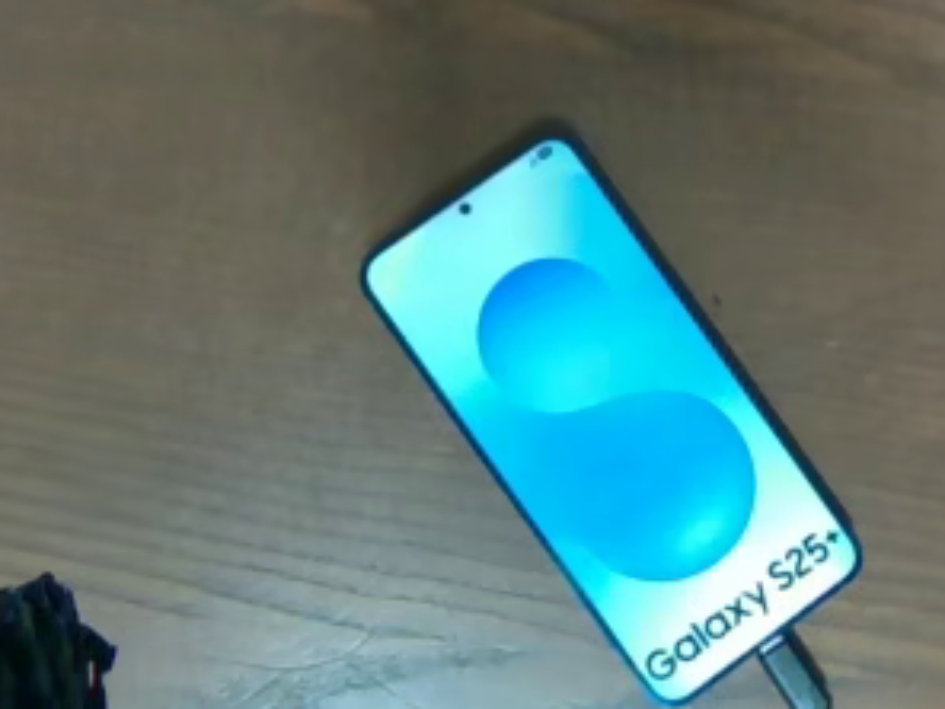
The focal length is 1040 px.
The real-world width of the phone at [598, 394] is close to 0.076 m.
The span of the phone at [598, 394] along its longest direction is 0.157 m.
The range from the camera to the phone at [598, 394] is 0.299 m.
